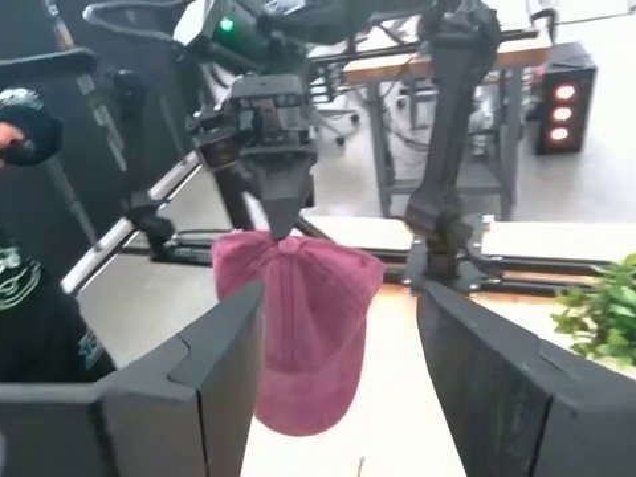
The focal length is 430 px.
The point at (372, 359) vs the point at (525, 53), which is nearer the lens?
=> Of the point at (525, 53) and the point at (372, 359), the one nearer the lens is the point at (372, 359).
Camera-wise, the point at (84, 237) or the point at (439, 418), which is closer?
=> The point at (84, 237) and the point at (439, 418) differ in depth, and the closer of them is the point at (439, 418).
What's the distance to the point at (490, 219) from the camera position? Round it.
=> The point at (490, 219) is at a depth of 3ft.
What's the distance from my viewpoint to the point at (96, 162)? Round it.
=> From the lens, the point at (96, 162) is about 9ft away.
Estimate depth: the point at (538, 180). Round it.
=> From where the picture was taken, the point at (538, 180) is about 8ft away.
